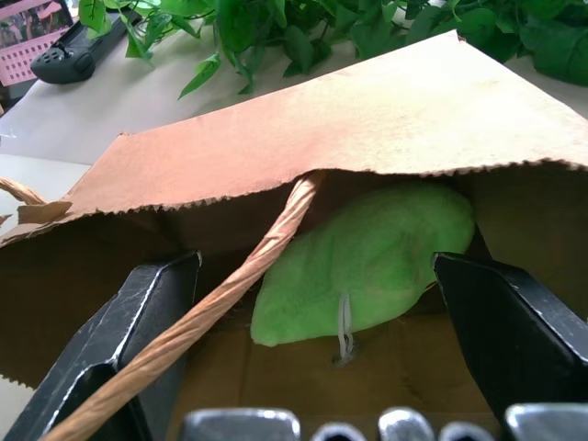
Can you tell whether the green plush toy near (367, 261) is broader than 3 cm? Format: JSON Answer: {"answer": true}
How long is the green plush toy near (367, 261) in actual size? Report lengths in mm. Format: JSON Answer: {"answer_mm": 88}
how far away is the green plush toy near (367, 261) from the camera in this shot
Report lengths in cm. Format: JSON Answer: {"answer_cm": 13.2}
